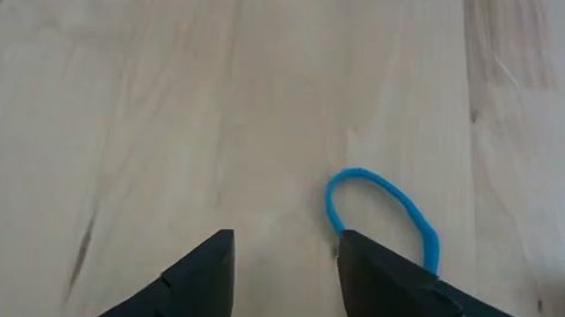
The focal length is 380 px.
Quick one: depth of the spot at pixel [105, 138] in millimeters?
The camera is 139 mm from the spot at pixel [105, 138].
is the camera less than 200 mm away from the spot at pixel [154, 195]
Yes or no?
Yes
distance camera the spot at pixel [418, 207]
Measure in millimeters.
139 mm from the camera.
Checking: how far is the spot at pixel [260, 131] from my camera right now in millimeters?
It's roughly 144 mm from the lens.
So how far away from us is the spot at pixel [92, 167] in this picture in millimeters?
It's roughly 135 mm from the lens.
